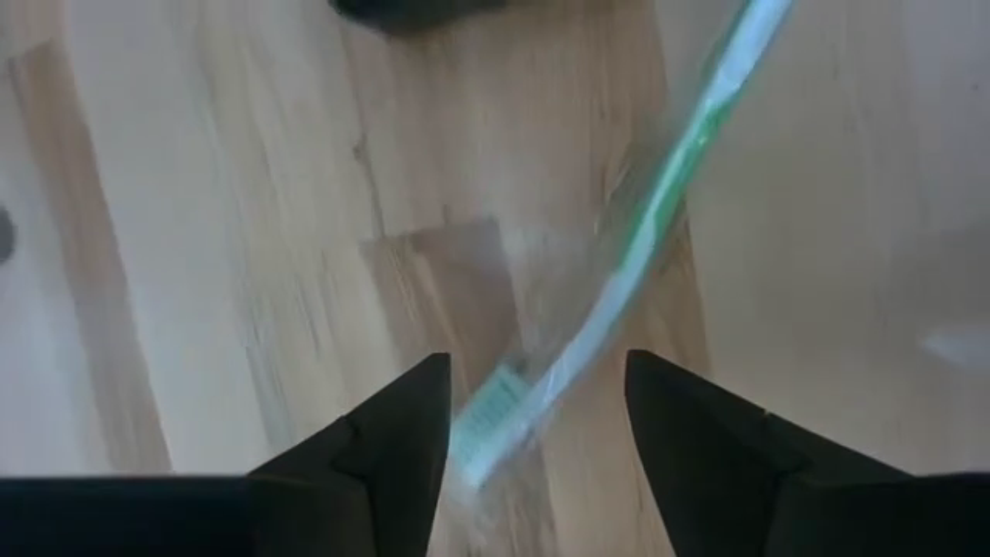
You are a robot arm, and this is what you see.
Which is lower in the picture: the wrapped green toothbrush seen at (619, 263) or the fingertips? The fingertips are lower in the picture.
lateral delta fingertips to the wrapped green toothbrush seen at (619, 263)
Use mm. That's 18 mm right.
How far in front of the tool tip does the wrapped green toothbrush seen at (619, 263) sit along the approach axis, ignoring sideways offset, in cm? 1.3 cm forward.
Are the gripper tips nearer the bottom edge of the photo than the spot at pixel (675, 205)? Yes.
